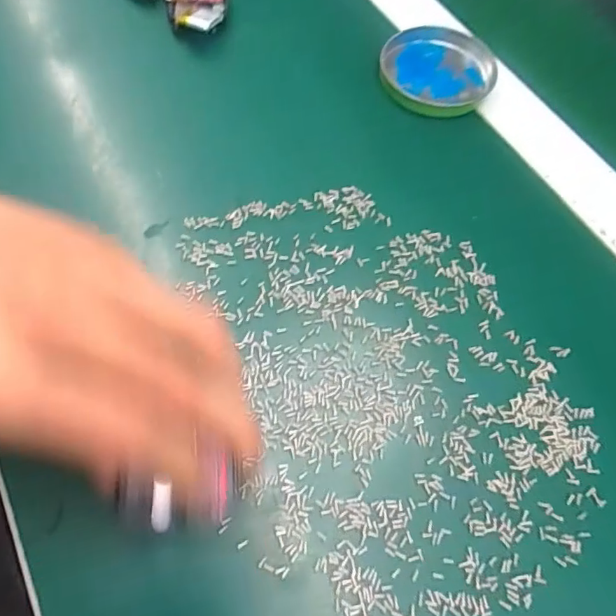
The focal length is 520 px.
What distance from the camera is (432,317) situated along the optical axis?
0.822 feet

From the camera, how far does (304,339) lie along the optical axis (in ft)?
0.782

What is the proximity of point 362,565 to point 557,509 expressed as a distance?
8.1 cm

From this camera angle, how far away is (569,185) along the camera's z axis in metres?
0.294

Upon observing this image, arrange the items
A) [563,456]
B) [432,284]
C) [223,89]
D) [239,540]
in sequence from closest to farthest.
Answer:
[239,540]
[563,456]
[432,284]
[223,89]

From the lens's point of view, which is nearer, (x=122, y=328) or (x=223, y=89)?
(x=122, y=328)

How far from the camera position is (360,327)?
244 millimetres

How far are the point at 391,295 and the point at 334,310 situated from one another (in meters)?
0.029

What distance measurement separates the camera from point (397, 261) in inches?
10.26

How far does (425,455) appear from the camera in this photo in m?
0.224

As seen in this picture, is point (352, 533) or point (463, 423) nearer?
point (352, 533)

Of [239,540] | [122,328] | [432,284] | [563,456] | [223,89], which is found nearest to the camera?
[122,328]

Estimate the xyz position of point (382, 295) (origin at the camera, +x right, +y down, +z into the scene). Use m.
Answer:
(0.034, -0.006, 0.252)

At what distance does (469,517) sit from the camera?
8.49 inches

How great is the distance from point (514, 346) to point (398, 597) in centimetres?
11.7

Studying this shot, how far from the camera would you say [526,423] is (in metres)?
0.234

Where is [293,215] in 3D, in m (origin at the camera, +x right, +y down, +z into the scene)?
(-0.008, -0.048, 0.266)

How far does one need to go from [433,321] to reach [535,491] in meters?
0.079

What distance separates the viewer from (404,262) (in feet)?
0.855

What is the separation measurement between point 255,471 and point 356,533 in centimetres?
4.5

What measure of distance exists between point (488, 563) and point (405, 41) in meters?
0.287

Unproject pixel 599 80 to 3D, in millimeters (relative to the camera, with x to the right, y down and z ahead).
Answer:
(760, -600, 1436)
